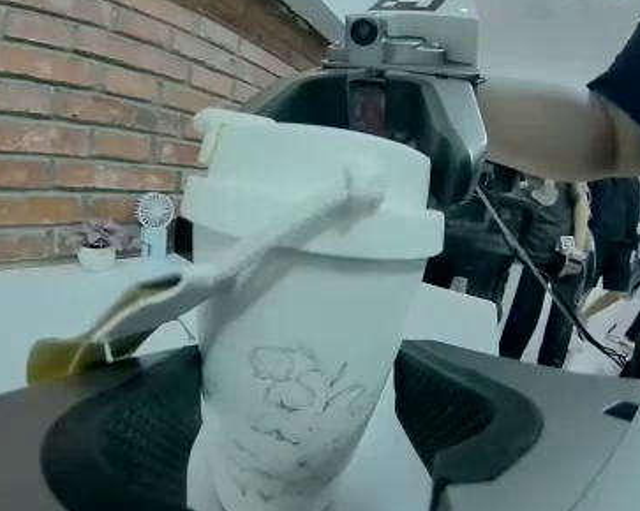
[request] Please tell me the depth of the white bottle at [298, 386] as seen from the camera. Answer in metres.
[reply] 0.070 m.
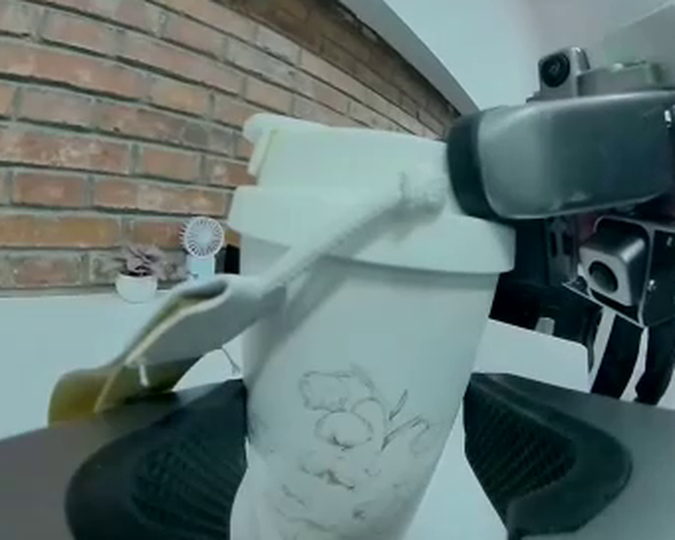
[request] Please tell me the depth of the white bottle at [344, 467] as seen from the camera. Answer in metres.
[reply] 0.073 m.
